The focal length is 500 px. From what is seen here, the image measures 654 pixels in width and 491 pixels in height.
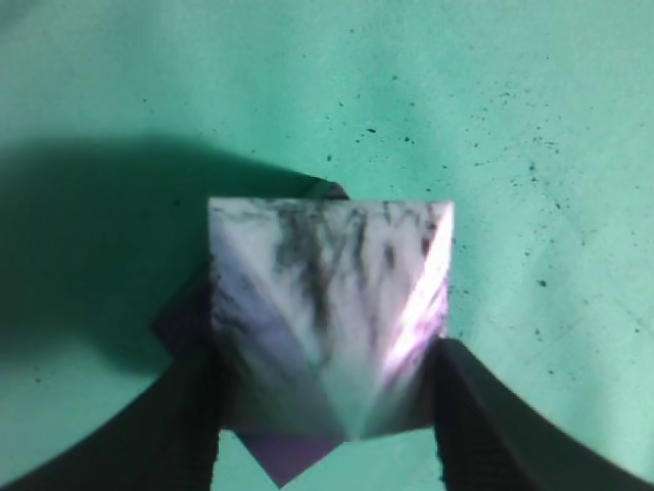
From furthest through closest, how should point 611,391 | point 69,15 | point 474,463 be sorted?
point 611,391 > point 69,15 > point 474,463

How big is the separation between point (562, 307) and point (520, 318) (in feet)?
0.062

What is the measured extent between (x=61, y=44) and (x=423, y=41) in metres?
0.136

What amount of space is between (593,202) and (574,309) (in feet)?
0.152

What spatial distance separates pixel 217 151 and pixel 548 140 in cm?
13.3

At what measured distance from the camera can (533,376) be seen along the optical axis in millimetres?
218

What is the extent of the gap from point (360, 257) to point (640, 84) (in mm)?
170

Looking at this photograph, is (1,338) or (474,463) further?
(1,338)

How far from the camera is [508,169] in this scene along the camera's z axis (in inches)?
8.10

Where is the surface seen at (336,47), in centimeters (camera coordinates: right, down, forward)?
(0.3, -6.8, 19.0)

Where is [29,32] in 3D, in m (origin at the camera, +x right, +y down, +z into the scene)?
(-0.112, -0.072, 0.188)

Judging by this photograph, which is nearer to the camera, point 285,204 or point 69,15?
point 285,204

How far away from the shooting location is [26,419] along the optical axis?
7.98 inches

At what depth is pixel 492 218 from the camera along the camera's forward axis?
20.8cm

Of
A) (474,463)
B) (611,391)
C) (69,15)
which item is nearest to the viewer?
(474,463)

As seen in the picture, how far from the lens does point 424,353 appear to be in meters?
0.109

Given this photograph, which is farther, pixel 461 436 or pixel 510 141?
pixel 510 141

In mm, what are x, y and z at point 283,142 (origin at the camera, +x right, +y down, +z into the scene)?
(-18, -32, 193)

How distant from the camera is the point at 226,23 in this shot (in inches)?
7.38

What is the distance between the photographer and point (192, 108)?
0.191 meters

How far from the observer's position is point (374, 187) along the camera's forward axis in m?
0.197

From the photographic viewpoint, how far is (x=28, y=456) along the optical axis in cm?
20.4
